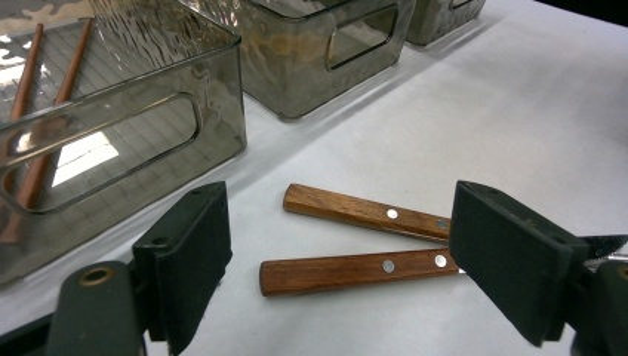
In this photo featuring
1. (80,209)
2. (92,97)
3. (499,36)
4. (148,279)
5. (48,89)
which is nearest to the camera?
(148,279)

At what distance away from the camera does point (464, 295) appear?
16.3 centimetres

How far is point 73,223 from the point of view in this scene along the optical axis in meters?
0.149

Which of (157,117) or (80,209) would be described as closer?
(80,209)

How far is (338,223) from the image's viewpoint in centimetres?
18.6

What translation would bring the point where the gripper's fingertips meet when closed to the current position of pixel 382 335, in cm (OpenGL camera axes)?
(2.2, -6.5, -3.3)

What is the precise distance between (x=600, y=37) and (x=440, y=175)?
373 mm

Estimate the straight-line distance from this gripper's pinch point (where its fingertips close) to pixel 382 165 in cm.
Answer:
11.4

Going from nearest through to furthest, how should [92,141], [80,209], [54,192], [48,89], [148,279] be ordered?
[148,279] < [80,209] < [54,192] < [92,141] < [48,89]

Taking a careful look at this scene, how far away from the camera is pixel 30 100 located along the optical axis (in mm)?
233

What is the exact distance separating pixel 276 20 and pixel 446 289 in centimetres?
17.7

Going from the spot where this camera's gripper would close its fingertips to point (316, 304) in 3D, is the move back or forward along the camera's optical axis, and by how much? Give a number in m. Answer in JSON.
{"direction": "forward", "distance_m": 0.040}

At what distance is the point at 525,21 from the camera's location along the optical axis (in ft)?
1.379

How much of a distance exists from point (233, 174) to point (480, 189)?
0.150m

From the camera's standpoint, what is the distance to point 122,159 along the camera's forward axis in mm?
199

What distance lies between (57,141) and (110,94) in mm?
27

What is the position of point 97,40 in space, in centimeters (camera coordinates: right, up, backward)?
(-20.1, 12.7, -29.6)

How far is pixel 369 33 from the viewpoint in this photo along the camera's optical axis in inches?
12.50

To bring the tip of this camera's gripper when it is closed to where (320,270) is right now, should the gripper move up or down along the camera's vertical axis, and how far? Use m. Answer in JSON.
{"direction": "down", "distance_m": 0.037}

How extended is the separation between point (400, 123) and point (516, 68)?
0.174m

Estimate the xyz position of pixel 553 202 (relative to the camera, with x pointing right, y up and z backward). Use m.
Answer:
(0.157, -0.016, -0.210)

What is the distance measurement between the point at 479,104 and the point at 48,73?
0.359 metres

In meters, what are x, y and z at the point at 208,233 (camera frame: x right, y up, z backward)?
(-0.026, -0.013, -0.078)

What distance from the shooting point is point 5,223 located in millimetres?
127

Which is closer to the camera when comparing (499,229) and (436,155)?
(499,229)

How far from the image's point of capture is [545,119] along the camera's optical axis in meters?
0.272

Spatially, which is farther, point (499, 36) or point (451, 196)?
point (499, 36)
